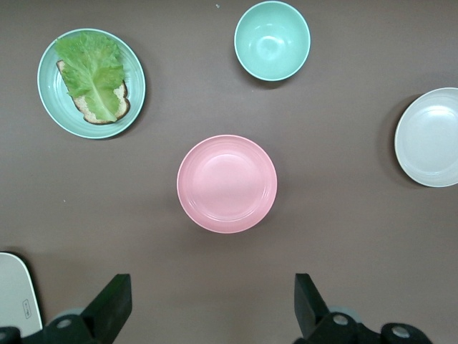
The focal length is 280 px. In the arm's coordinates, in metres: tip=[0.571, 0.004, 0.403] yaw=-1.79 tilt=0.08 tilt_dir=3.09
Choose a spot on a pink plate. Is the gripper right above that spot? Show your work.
Pink plate: at (227, 183)
Going straight down, the gripper lands at: (223, 172)
Offset right in the picture: about 0.007 m
Offset up in the picture: about -0.024 m
Picture right, in the arm's axes = (cos(yaw), sin(yaw)) = (cos(-1.79), sin(-1.79)) = (-0.217, -0.976)
Picture up, in the arm's axes = (-sin(yaw), cos(yaw)) = (0.976, -0.217)
Move = offset right * picture right + offset up * picture up = 0.007 * (-0.217, -0.976) + (-0.024) * (0.976, -0.217) = (-0.025, -0.002) m
Target = tip + move = (0.571, 0.004) + (-0.025, -0.002) = (0.546, 0.002) m
Distance to move = sqrt((-0.025)^2 + (-0.002)^2) = 0.025 m
Lined up (within 0.02 m)? 0.025 >= 0.02, so no
